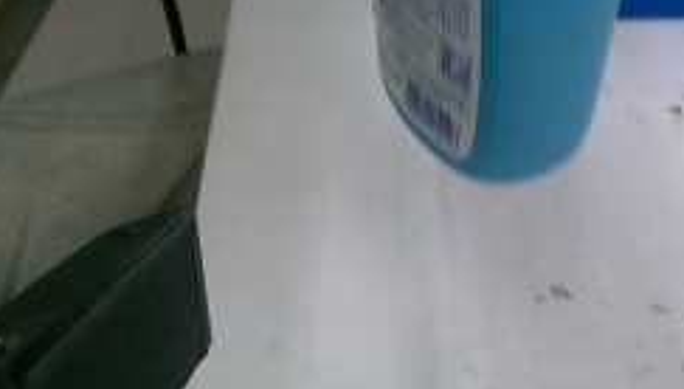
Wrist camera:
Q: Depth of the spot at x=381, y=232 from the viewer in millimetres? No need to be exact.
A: 288
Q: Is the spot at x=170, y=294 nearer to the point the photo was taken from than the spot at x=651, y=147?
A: Yes
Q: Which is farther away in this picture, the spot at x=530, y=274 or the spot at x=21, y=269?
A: spot at x=21, y=269
